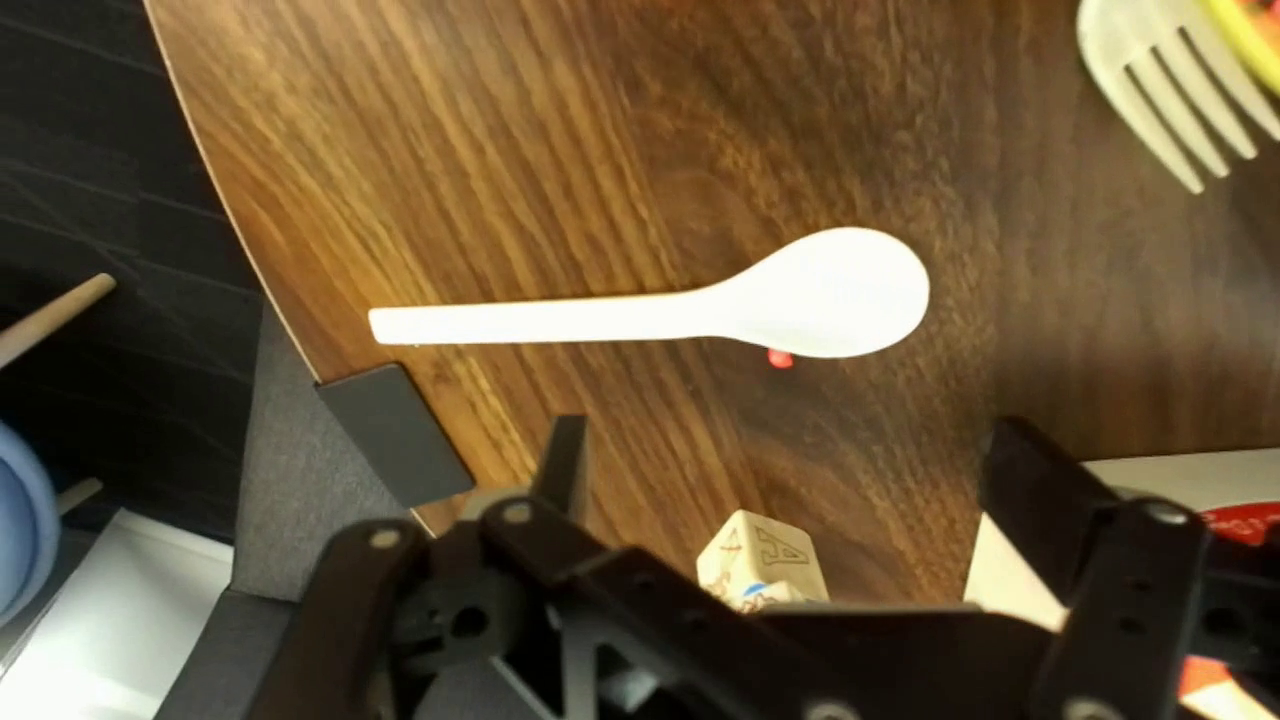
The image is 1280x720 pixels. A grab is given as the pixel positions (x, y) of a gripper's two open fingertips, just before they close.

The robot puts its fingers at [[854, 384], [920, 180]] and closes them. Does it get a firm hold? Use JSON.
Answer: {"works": true}

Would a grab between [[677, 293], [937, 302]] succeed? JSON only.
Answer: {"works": false, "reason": "finger_hits_object"}

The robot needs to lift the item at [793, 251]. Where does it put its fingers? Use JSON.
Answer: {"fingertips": [[688, 363], [699, 221]]}

